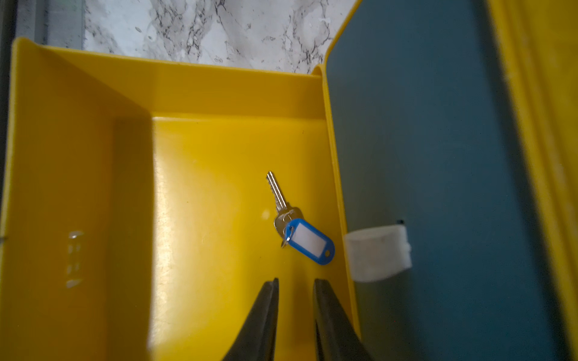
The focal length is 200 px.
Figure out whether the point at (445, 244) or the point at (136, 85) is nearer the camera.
Going with the point at (445, 244).
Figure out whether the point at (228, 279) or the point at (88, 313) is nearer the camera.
Going with the point at (88, 313).
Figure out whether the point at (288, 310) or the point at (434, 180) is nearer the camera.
Going with the point at (434, 180).
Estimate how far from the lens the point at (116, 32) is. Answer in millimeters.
I'd say 155 mm.
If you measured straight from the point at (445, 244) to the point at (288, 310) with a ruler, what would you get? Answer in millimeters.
They're about 137 mm apart.
